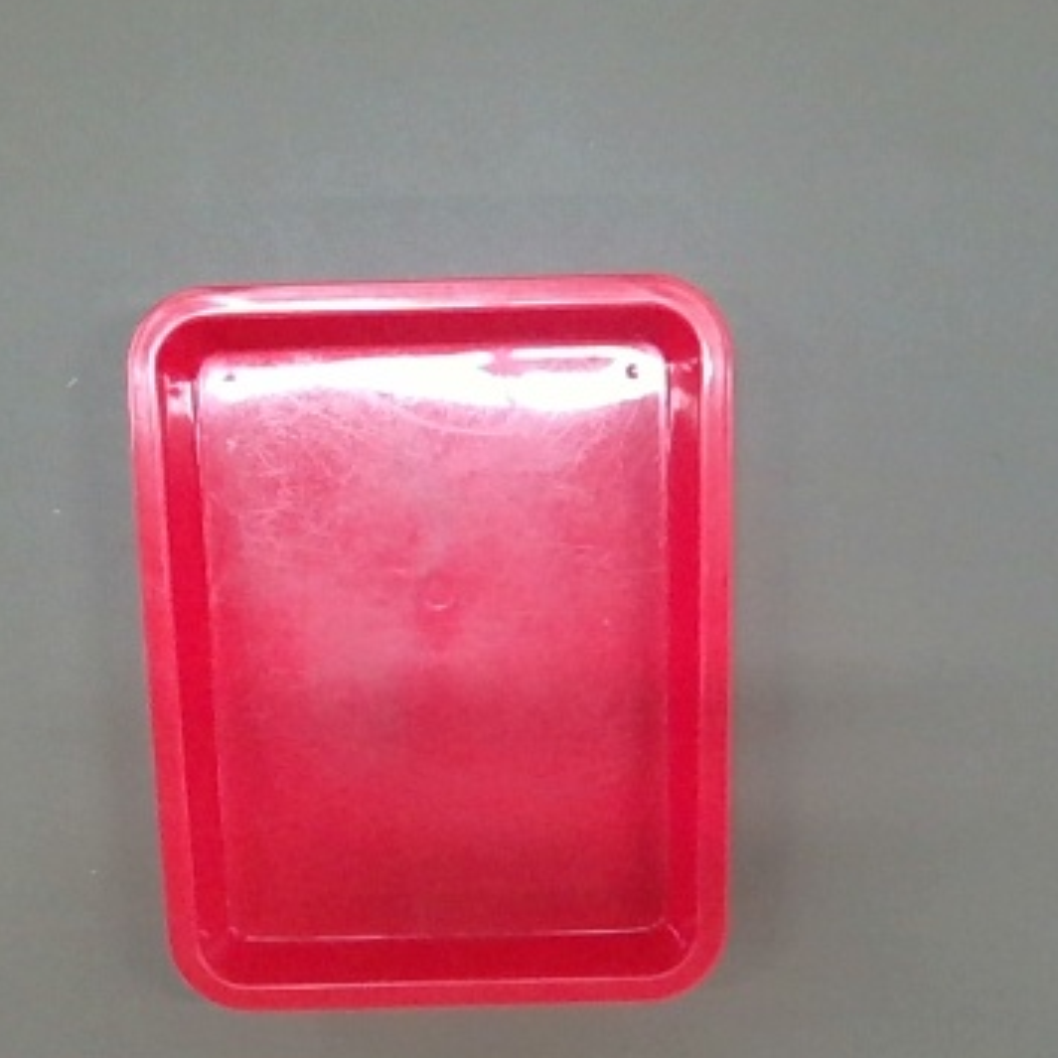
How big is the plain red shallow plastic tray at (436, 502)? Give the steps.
True span ≈ 33.0 cm
Edges: (427, 284), (448, 1002)
Apparent span = sqrt((448 - 427)^2 + (1002 - 284)^2) = 718 px
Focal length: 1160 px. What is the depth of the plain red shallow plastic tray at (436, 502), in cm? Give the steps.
Depth = focal length * true span / apparent span = 1160 * 33.0 / 718 = 53.3 cm
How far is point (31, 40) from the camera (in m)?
0.509
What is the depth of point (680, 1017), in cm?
58.2
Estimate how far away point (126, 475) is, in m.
0.540
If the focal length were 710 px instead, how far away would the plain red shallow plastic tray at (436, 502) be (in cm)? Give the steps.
Depth = focal length * true span / apparent span = 710 * 33.0 / 718 = 32.6 cm
